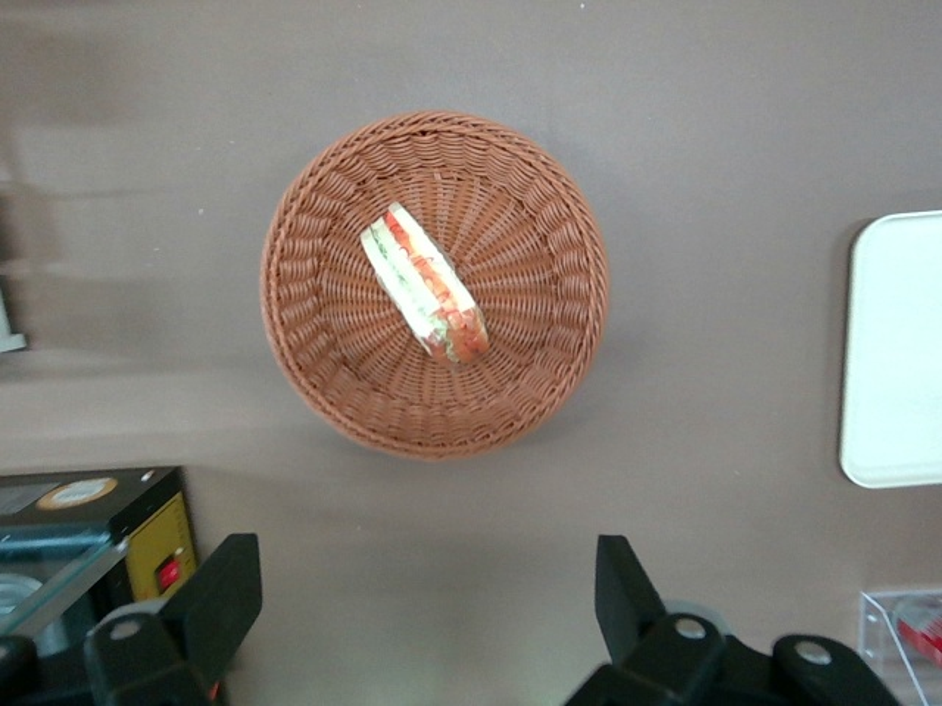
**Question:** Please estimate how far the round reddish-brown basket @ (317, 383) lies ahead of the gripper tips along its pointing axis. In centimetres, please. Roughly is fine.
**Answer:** 34 cm

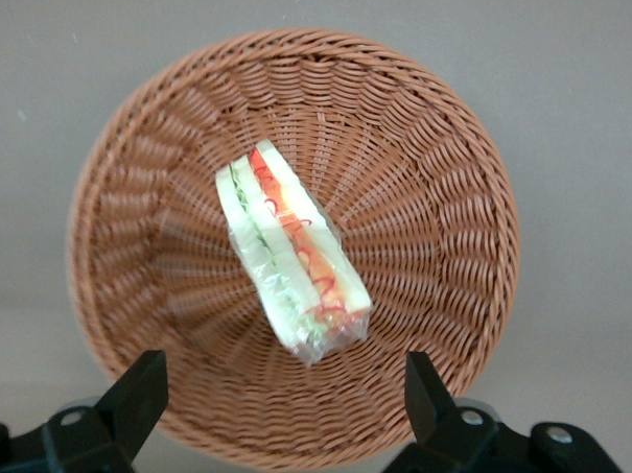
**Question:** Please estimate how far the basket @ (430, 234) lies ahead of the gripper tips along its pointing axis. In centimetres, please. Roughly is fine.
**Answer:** 15 cm

